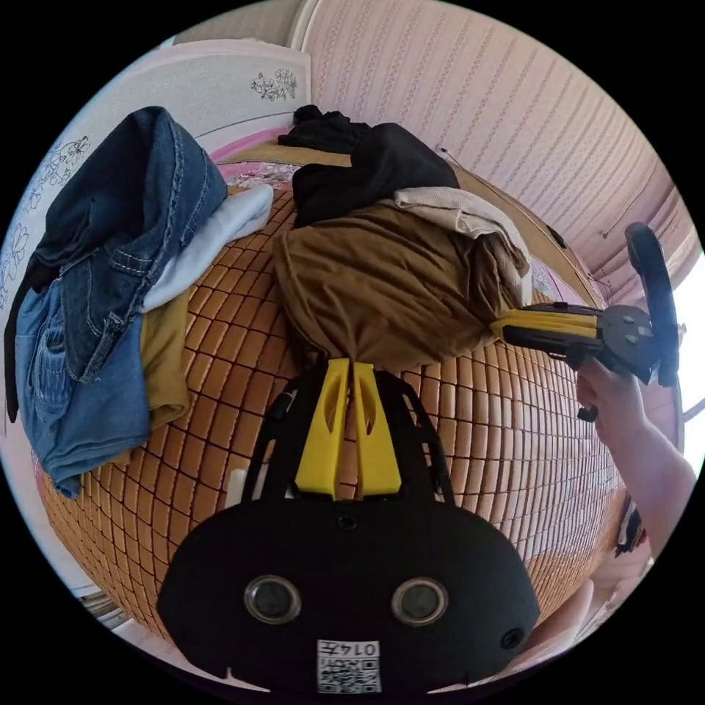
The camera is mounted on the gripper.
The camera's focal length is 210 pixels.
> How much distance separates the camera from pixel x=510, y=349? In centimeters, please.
I'd say 26.8 cm.
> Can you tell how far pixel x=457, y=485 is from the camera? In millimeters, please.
Its depth is about 179 mm.
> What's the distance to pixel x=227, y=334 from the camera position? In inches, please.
About 7.4 in from the camera.
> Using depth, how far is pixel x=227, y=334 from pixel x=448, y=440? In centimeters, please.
It comes to 25.5 cm.
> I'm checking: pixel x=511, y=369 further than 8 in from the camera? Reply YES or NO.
YES
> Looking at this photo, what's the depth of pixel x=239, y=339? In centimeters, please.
Depth: 18.8 cm.
